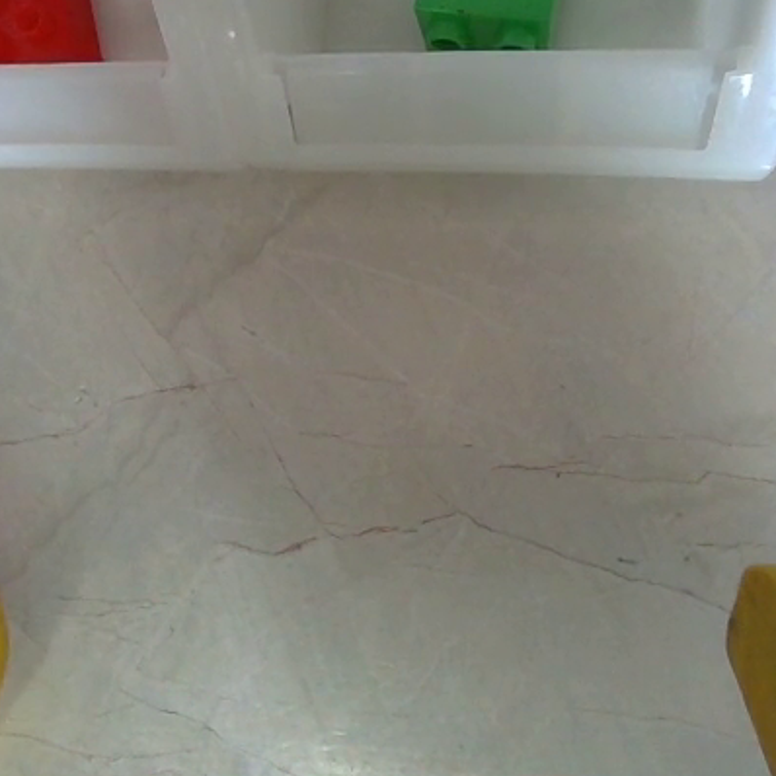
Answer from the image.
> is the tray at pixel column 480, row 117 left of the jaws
nope
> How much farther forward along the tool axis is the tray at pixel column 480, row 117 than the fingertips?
0.102 metres
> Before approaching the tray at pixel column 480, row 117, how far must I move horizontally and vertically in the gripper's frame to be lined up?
right by 0.026 metres, then up by 0.039 metres
